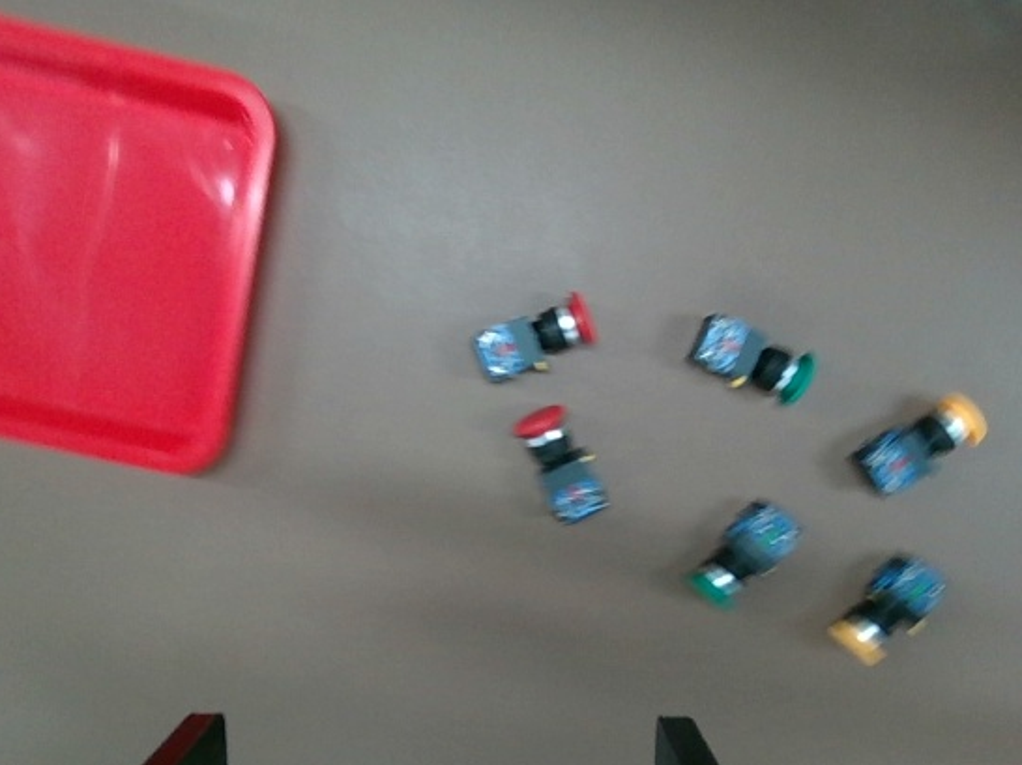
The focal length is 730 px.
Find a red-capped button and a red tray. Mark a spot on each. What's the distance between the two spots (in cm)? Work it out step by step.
Red-capped button: at (547, 419), depth ≈ 49.4 cm
Red tray: at (77, 178), depth ≈ 49.1 cm
Difference in the image plane ≈ 36.1 cm
Depth difference = 49.4 - 49.1 = 0.3 cm
Distance = √(difference in the image plane² + depth difference²) = √(36.1² + 0.3²) = 36.1 cm
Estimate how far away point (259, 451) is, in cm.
52.1
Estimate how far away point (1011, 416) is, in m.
0.523
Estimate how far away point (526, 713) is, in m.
0.553
